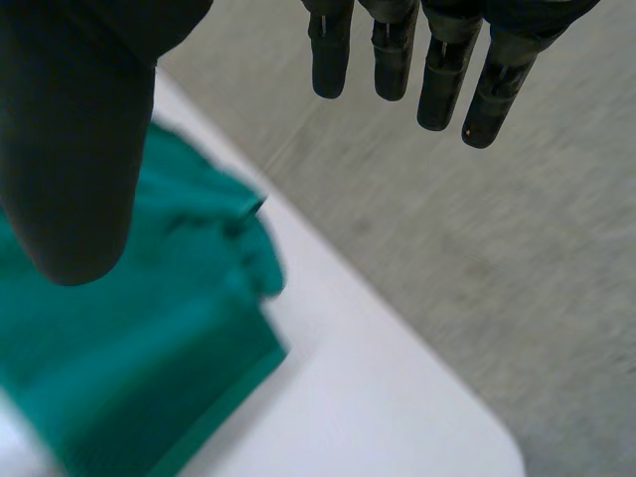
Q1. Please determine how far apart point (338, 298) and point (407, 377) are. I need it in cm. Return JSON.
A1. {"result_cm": 15.4}

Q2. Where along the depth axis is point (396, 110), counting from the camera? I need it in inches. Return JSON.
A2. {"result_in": 24.9}

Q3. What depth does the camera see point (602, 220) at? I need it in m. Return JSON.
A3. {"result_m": 0.549}

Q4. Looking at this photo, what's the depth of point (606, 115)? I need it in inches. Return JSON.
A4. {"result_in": 20.7}

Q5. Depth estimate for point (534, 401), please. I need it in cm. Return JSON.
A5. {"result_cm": 63.4}

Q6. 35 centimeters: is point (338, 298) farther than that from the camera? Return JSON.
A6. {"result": true}

